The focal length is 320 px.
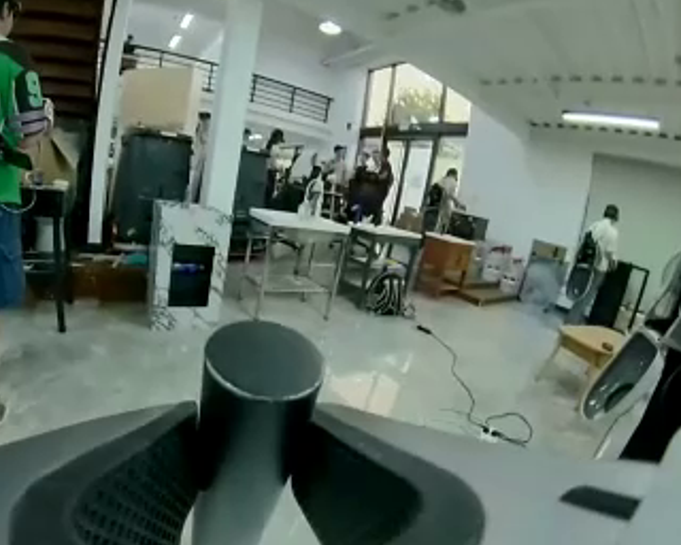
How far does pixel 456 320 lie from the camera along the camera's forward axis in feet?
11.959

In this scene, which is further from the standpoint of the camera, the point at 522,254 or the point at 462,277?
the point at 522,254

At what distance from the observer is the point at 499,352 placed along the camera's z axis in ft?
9.906

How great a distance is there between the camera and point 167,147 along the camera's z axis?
210.9 centimetres

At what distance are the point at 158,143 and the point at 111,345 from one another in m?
1.565

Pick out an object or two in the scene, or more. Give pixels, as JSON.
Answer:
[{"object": "dark cylindrical shower head handle", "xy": [252, 424]}]

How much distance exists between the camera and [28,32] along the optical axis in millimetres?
1520

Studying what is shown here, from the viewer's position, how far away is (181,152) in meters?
2.203

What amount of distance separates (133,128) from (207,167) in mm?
684

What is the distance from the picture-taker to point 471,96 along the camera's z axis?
409.0 cm

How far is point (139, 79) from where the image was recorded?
286.0 cm

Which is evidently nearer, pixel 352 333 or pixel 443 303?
pixel 352 333

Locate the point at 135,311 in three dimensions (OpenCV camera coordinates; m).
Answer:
(-1.425, 0.305, 1.942)

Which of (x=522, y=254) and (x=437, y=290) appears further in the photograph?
(x=522, y=254)

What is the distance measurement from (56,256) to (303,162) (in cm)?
294.1

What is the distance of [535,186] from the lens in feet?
17.163

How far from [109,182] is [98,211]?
308 mm

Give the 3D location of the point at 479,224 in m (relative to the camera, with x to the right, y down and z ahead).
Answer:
(2.453, -0.801, 5.697)
